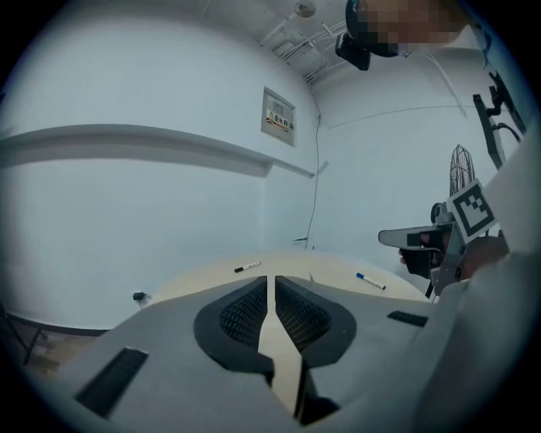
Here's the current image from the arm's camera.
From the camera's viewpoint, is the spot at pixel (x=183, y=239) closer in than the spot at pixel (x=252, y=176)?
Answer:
yes
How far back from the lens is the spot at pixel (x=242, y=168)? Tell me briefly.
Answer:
About 1.093 meters.
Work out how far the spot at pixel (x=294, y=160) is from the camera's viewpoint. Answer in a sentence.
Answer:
Its depth is about 1.320 meters.
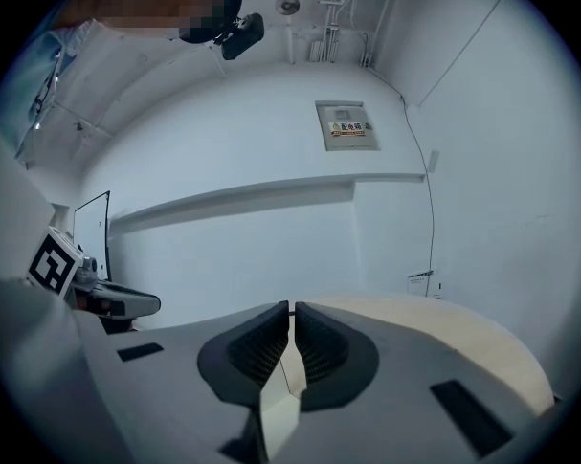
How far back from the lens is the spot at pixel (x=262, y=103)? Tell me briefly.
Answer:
About 1.066 meters.
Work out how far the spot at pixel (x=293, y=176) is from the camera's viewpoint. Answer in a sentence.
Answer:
Its depth is about 0.989 meters.
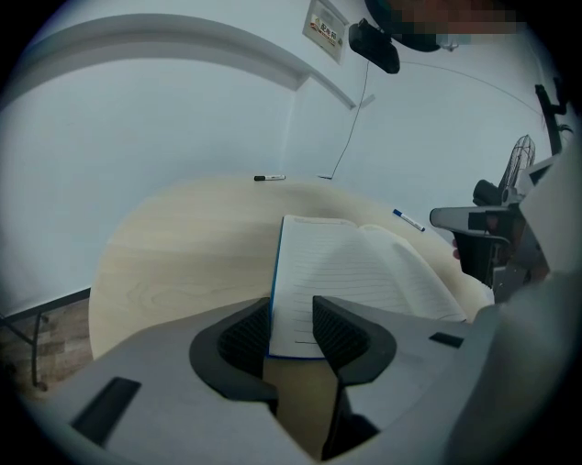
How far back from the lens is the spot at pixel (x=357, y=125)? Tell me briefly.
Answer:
About 1.238 meters.
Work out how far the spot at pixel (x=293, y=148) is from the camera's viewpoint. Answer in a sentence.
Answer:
Its depth is about 1.010 meters.
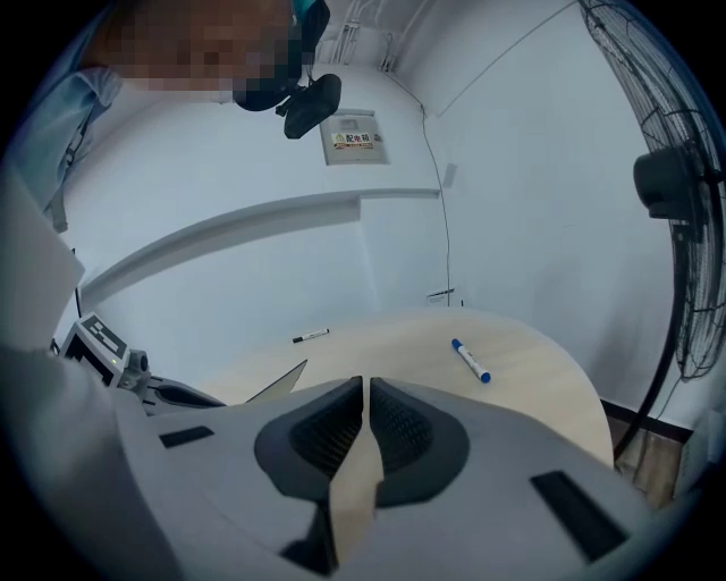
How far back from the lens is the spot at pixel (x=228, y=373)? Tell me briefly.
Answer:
About 0.429 meters.
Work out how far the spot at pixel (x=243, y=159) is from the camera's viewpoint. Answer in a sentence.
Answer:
Its depth is about 0.815 meters.
